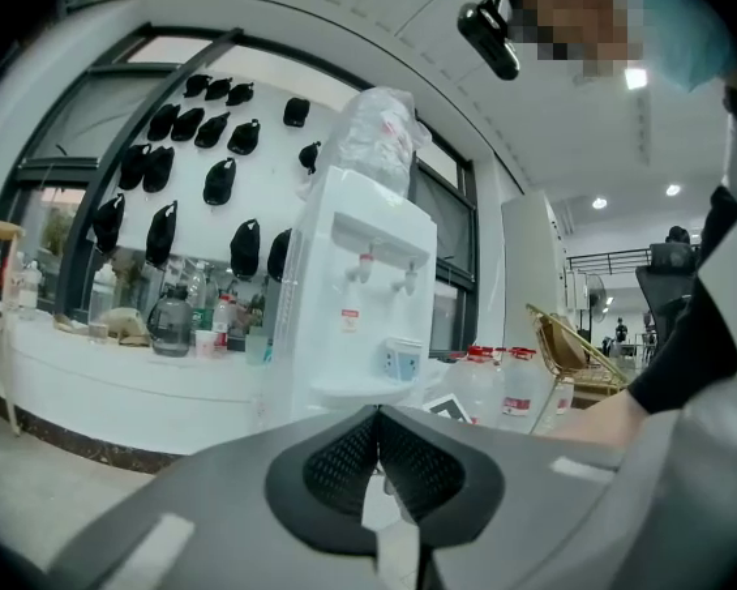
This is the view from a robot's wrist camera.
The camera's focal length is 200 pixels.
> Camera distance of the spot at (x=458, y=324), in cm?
Around 168.7 cm.
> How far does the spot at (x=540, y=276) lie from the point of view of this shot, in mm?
Around 1191 mm.
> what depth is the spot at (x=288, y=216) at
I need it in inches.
Around 36.8 in.
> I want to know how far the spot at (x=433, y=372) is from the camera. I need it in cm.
Around 92.8 cm.
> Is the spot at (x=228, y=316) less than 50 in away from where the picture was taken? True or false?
True.
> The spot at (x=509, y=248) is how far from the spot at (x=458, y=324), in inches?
Around 31.9 in.
